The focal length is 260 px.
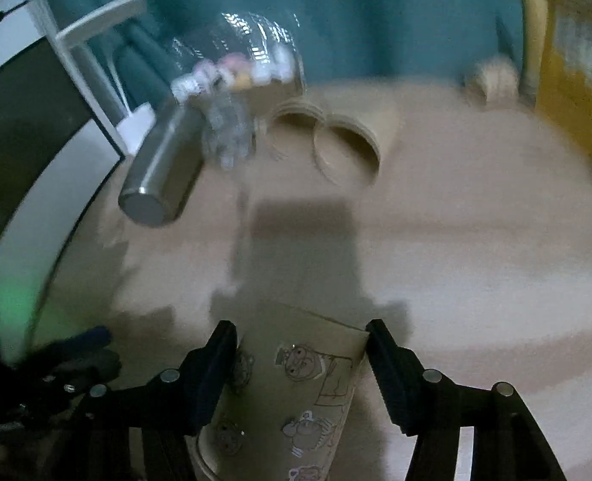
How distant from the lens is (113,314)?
0.235 metres

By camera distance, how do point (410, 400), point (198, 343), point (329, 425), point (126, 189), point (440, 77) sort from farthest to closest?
point (440, 77)
point (126, 189)
point (198, 343)
point (329, 425)
point (410, 400)

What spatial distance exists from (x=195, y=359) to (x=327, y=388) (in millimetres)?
51

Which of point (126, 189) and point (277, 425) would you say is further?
point (126, 189)

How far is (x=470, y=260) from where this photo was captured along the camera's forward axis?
0.180 meters

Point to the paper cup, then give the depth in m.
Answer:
(281, 407), 0.084 m

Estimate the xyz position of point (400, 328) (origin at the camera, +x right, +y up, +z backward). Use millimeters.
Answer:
(73, -61, -166)

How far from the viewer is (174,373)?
0.075m

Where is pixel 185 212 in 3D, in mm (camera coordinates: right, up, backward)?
(-134, 34, -298)

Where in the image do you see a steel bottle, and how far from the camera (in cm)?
(161, 172), 26.1 cm

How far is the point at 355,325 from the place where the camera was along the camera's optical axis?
17.6 centimetres

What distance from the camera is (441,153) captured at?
0.258 metres

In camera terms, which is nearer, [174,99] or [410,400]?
[410,400]

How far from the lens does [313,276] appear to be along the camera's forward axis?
0.208 metres

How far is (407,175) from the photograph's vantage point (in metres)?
0.249

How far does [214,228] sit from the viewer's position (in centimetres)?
26.9

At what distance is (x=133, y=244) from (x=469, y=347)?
14.46 inches

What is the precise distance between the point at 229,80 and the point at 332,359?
408mm

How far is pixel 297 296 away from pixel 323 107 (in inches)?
7.88
